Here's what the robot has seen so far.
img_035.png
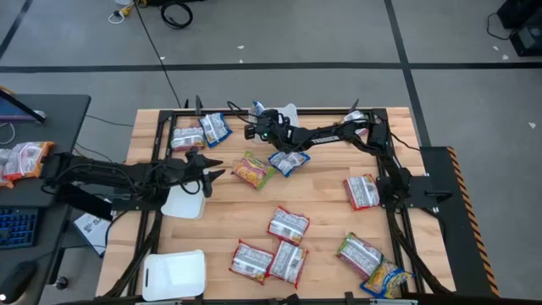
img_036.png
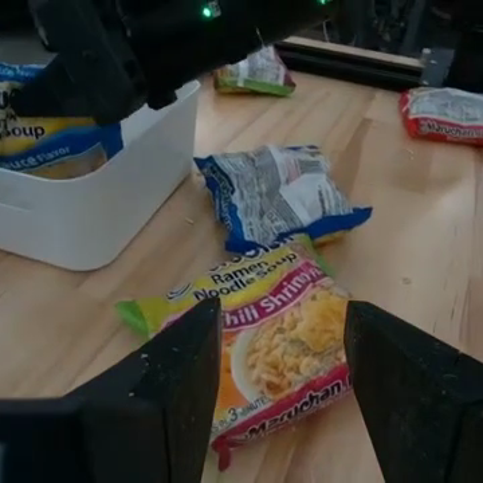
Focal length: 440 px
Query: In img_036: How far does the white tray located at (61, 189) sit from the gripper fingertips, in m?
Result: 0.207 m
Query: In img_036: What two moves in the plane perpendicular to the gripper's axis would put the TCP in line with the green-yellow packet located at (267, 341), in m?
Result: 0.001 m left and 0.069 m down
